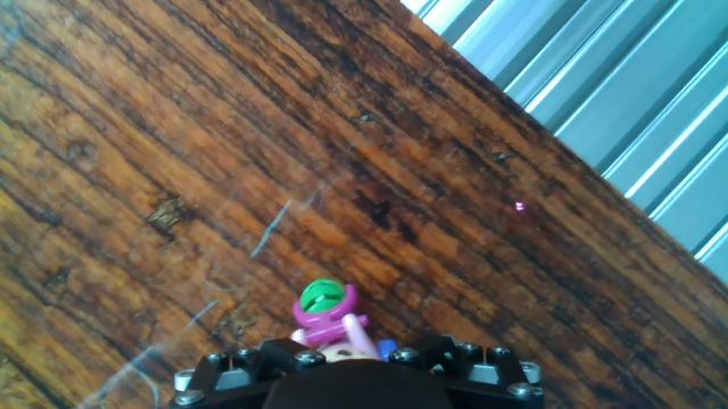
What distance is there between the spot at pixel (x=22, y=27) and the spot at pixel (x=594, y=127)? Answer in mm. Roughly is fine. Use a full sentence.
Between the spot at pixel (x=22, y=27) and the spot at pixel (x=594, y=127), the distance is 338 millimeters.
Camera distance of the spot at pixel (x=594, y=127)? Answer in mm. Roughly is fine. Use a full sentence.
The spot at pixel (x=594, y=127) is at a depth of 308 millimeters.
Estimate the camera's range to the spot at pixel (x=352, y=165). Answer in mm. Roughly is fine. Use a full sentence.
The photo places the spot at pixel (x=352, y=165) at a depth of 306 millimeters.
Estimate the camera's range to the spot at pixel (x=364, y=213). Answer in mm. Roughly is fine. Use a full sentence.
From the lens, the spot at pixel (x=364, y=213) is about 308 millimeters away.
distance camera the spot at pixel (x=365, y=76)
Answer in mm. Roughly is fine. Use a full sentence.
The camera sees the spot at pixel (x=365, y=76) at a depth of 301 millimeters.
